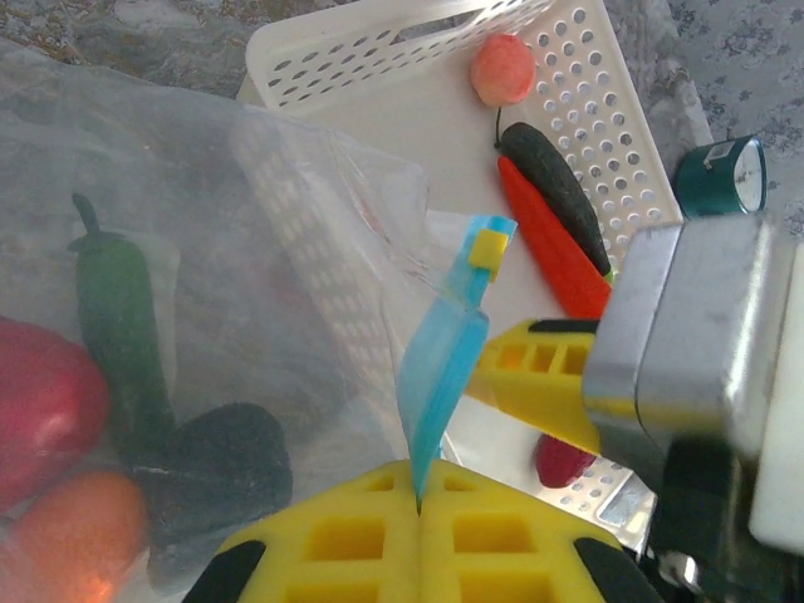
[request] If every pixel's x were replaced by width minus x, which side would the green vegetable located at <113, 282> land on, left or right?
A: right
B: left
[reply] A: right
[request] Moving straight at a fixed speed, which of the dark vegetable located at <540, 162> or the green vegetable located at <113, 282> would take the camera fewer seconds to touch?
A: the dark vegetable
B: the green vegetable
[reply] B: the green vegetable
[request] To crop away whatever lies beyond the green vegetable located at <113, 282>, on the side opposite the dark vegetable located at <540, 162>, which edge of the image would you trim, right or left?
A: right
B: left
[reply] B: left
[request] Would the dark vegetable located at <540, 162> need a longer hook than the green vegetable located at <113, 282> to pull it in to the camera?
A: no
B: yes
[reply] B: yes
